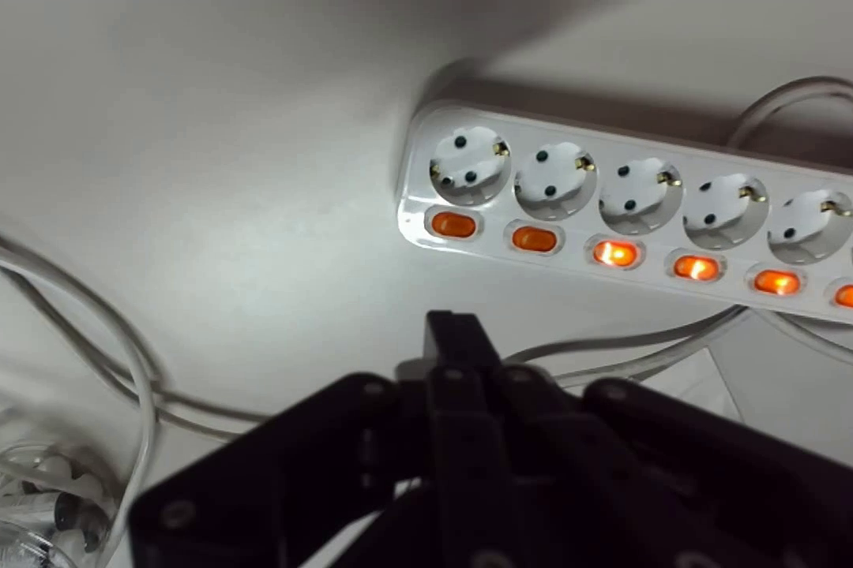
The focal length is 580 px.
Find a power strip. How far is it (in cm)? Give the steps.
Position in the image: (539, 192)
Endpoints: (620, 281), (646, 140)
Size in pixels = √((646 − 620)² + (281 − 140)²) = 143 px
True size ≈ 7.2 cm
Distance = focal length × true size / size in pixels = 580 × 7.2 / 143 = 29.2 cm
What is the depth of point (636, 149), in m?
0.28
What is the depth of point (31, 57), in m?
0.30
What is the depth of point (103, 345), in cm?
37.5
